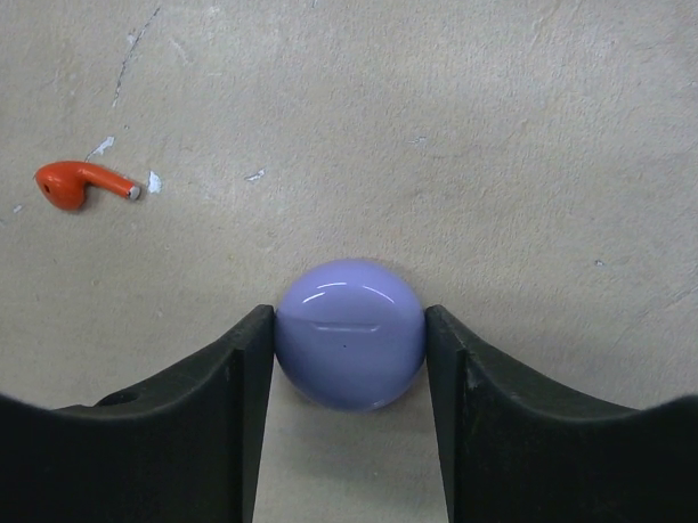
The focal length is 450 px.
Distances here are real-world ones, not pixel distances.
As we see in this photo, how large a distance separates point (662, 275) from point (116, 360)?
0.193m

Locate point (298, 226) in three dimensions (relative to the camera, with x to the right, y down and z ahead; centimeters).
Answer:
(-1.7, -1.2, 15.3)

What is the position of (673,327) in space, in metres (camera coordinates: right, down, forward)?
(0.107, 0.022, 0.145)

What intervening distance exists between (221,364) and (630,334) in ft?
0.434

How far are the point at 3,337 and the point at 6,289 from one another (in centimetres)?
1.9

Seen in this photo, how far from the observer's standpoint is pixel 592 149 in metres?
0.141

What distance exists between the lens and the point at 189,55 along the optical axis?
0.493 feet

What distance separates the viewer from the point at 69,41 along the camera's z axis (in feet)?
0.504

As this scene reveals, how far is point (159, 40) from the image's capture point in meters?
0.151

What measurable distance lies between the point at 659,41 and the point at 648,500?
0.506ft

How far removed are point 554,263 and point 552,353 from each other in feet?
0.101

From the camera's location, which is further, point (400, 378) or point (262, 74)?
point (262, 74)

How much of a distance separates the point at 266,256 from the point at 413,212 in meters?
0.053

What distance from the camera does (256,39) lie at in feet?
0.484

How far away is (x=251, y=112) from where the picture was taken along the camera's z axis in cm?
15.0

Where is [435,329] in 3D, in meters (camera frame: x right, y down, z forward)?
(0.024, 0.019, 0.126)

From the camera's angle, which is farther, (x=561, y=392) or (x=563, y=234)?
(x=563, y=234)

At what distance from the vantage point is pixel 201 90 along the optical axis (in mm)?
151

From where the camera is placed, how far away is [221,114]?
5.96 inches

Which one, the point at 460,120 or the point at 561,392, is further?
the point at 460,120

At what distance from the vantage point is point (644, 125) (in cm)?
13.9
